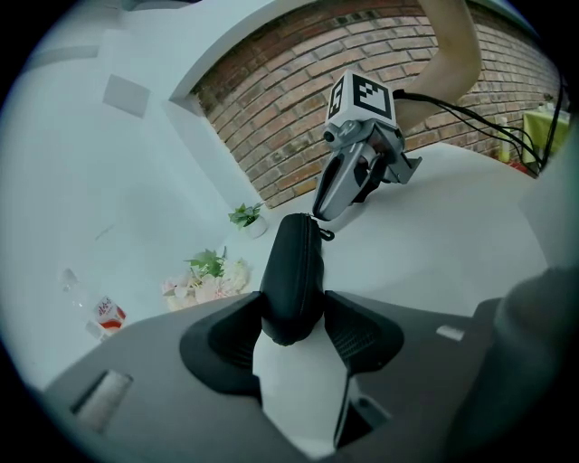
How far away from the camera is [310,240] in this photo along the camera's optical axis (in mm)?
124

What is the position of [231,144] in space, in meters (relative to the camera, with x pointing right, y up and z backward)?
(-0.276, 0.397, -0.548)

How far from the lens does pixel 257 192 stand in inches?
26.60

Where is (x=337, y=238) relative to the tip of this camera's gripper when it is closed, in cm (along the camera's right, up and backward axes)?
(6.2, 4.0, -8.4)

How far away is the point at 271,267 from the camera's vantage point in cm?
10.9

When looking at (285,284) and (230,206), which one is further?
(230,206)

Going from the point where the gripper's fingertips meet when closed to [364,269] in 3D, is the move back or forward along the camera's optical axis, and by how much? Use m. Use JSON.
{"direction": "forward", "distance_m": 0.024}

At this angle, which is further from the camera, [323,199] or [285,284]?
[323,199]

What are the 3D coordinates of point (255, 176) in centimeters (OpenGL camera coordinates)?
(-16.8, 25.3, -62.5)

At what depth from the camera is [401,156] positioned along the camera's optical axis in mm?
136

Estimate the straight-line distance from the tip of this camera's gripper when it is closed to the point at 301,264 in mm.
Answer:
25

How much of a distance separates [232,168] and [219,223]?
0.860ft

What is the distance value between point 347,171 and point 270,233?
0.235 metres

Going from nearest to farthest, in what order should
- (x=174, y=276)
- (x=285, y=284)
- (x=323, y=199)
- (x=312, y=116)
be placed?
(x=285, y=284), (x=323, y=199), (x=174, y=276), (x=312, y=116)

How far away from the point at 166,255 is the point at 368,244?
568mm

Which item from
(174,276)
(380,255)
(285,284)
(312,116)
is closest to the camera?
(285,284)

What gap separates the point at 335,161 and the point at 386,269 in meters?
0.158

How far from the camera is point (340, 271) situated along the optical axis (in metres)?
0.149

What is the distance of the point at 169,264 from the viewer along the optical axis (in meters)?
0.369

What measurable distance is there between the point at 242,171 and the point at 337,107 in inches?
22.96

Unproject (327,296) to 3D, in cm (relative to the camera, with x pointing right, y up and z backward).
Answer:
(2.7, -4.8, -9.0)

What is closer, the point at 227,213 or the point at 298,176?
the point at 227,213

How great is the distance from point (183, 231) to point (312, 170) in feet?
1.915

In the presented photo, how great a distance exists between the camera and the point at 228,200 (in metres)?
0.517

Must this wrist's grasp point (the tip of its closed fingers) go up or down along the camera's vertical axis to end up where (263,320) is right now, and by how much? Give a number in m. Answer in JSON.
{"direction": "down", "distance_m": 0.018}

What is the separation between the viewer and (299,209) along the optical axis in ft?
1.146

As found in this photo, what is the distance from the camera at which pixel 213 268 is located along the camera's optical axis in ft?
0.692
